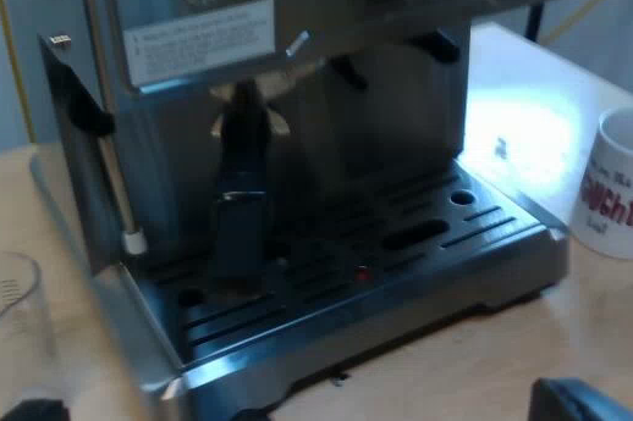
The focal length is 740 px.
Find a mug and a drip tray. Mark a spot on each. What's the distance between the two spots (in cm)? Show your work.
Mug: at (623, 184), depth ≈ 54.7 cm
Drip tray: at (364, 272), depth ≈ 49.8 cm
Offset in the image plane ≈ 20.5 cm
Depth offset = 54.7 - 49.8 = 4.9 cm
Distance = √(offset in the image plane² + depth offset²) = √(20.5² + 4.9²) = 21.1 cm
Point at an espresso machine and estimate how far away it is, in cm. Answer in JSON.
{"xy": [291, 150], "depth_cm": 52.5}
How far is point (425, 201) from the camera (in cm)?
55.7
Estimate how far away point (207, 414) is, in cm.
44.4
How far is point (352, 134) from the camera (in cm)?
54.5
